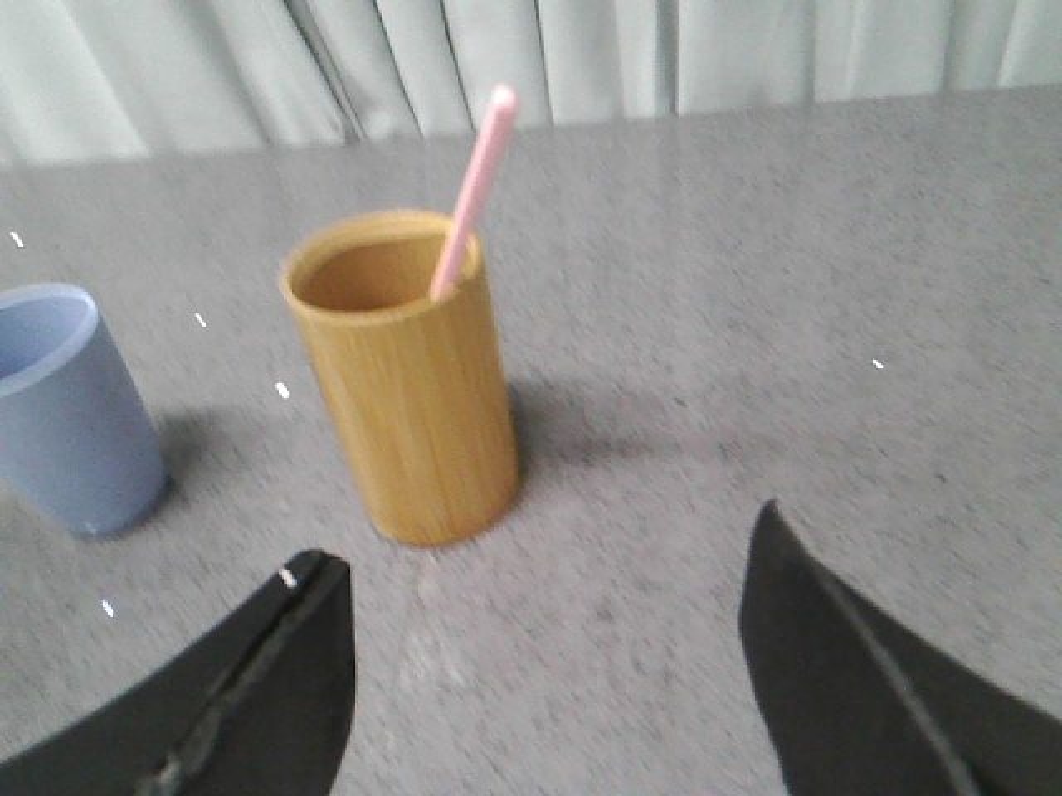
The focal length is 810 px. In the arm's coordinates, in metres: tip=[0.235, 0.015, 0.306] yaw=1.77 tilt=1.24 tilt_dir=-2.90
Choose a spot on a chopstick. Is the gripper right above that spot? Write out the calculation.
Chopstick: pixel (470, 191)
Where the gripper would land: below the image
Gap right in the image ≈ -0.025 m
Gap up in the image ≈ 0.184 m
Image right, in the arm's axes = (cos(yaw), sin(yaw)) = (cos(1.77), sin(1.77)) = (-0.198, 0.980)
Image up, in the arm's axes = (-sin(yaw), cos(yaw)) = (-0.980, -0.198)
Move = gap right * image right + gap up * image up = -0.025 * (-0.198, 0.980) + 0.184 * (-0.980, -0.198) = (-0.175, -0.061) m
Target = tip + move = (0.235, 0.015) + (-0.175, -0.061) = (0.060, -0.046) m
Length of the move = sqrt((-0.175)^2 + (-0.061)^2) = 0.185 m
Lined up (within 0.02 m)? 0.185 >= 0.02, so no
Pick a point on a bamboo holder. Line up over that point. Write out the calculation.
Bamboo holder: pixel (407, 375)
Where the gripper would land: below the image
Gap right in the image ≈ -0.065 m
Gap up in the image ≈ 0.175 m
Image right, in the arm's axes = (cos(yaw), sin(yaw)) = (cos(1.77), sin(1.77)) = (-0.198, 0.980)
Image up, in the arm's axes = (-sin(yaw), cos(yaw)) = (-0.980, -0.198)
Move = gap right * image right + gap up * image up = -0.065 * (-0.198, 0.980) + 0.175 * (-0.980, -0.198) = (-0.159, -0.098) m
Target = tip + move = (0.235, 0.015) + (-0.159, -0.098) = (0.076, -0.083) m
Length of the move = sqrt((-0.159)^2 + (-0.098)^2) = 0.187 m
Lined up already (within 0.02 m)? 0.187 >= 0.02, so no
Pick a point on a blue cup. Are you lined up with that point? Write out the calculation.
Blue cup: pixel (68, 407)
Where the gripper would land: below the image
Gap right in the image ≈ -0.222 m
Gap up in the image ≈ 0.202 m
Image right, in the arm's axes = (cos(yaw), sin(yaw)) = (cos(1.77), sin(1.77)) = (-0.198, 0.980)
Image up, in the arm's axes = (-sin(yaw), cos(yaw)) = (-0.980, -0.198)
Move = gap right * image right + gap up * image up = -0.222 * (-0.198, 0.980) + 0.202 * (-0.980, -0.198) = (-0.154, -0.258) m
Target = tip + move = (0.235, 0.015) + (-0.154, -0.258) = (0.081, -0.243) m
Length of the move = sqrt((-0.154)^2 + (-0.258)^2) = 0.300 m
Lined up (within 0.02 m)? 0.300 >= 0.02, so no
